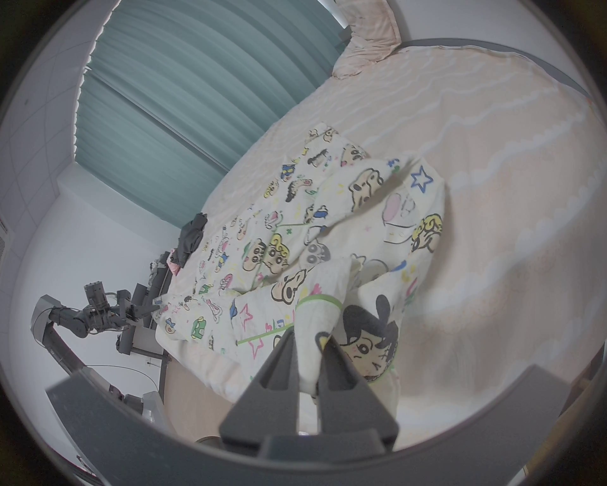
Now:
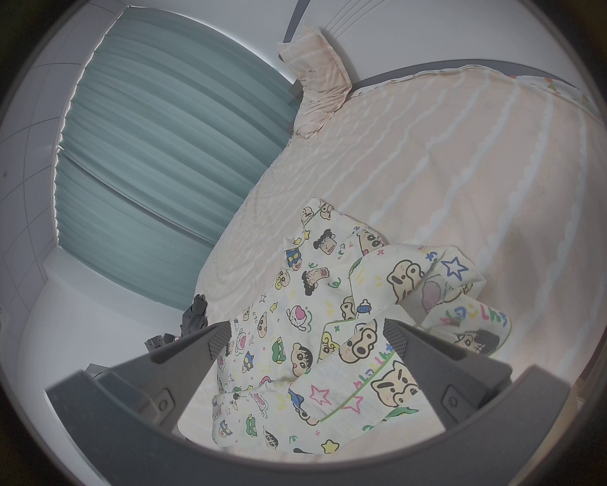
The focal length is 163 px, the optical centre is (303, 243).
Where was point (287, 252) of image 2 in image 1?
[284, 166]
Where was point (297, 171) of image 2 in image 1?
[320, 106]
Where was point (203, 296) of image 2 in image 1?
[205, 214]
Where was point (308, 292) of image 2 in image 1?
[288, 199]
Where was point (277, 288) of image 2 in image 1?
[265, 196]
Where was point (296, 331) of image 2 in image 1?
[266, 231]
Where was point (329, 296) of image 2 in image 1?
[302, 200]
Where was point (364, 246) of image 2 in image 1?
[345, 158]
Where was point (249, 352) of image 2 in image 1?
[225, 253]
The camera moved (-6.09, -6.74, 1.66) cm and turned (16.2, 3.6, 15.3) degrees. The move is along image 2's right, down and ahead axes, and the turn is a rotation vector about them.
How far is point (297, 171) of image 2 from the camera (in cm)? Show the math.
In image 1: (320, 106)
Lens distortion: too large to triangulate
Depth by eye ≈ 57.5 cm
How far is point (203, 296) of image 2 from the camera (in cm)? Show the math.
In image 1: (205, 214)
Lens distortion: too large to triangulate
Depth by eye ≈ 85.8 cm
